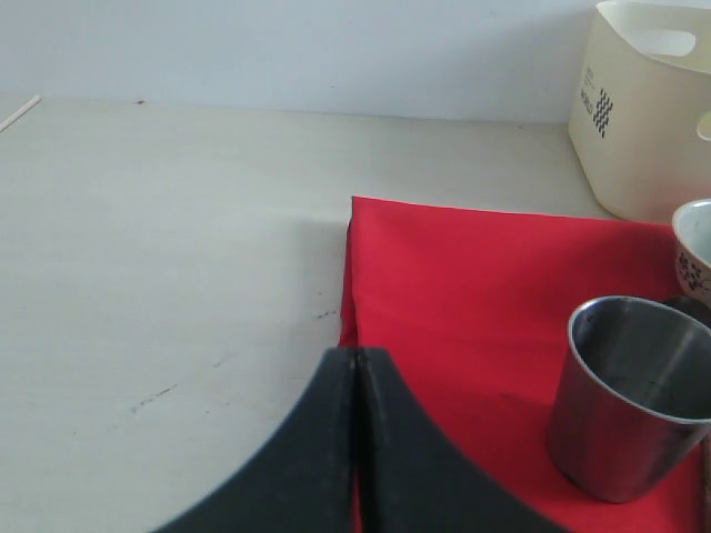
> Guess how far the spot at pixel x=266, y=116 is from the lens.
642 mm.
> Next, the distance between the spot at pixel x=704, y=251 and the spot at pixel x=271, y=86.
464 mm.
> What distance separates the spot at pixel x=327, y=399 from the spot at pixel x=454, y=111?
606 mm.
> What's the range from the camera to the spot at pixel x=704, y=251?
377 mm.
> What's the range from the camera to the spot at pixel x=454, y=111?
656 mm.
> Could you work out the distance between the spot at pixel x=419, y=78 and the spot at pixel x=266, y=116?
183 mm.
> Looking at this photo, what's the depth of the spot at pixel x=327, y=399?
92 mm.
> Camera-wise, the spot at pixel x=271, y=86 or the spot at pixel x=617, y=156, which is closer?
The spot at pixel x=617, y=156.
